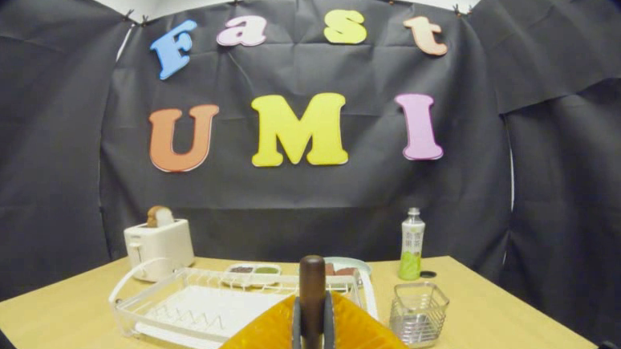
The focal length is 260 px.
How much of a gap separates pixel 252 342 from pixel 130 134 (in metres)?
1.121

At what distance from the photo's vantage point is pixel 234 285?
0.548 metres

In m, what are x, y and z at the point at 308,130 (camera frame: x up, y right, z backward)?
(0.184, -0.007, -0.927)

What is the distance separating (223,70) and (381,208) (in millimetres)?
876

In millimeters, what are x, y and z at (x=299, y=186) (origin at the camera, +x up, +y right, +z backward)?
(-48, -38, -908)

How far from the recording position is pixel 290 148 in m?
0.921

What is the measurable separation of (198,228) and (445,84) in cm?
118.1

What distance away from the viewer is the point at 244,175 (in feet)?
2.987

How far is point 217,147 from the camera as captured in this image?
3.006ft

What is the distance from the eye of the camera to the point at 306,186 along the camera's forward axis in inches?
35.72

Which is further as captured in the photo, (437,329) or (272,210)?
(272,210)

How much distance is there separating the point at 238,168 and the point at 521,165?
3.655ft

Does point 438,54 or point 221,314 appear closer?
point 221,314

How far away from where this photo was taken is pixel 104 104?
86.2 centimetres

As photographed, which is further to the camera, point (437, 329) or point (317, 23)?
point (317, 23)

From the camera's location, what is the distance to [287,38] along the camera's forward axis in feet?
3.125

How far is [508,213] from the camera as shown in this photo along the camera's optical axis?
0.834 metres

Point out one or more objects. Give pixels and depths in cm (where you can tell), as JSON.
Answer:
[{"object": "orange plate", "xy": [267, 339], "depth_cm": 8.2}, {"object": "upright dark-handled spoon", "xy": [311, 299], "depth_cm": 11.6}, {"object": "wire basket", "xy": [418, 312]}, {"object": "wooden table", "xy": [500, 347]}, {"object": "white dish rack", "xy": [177, 307], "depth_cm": 39.0}]
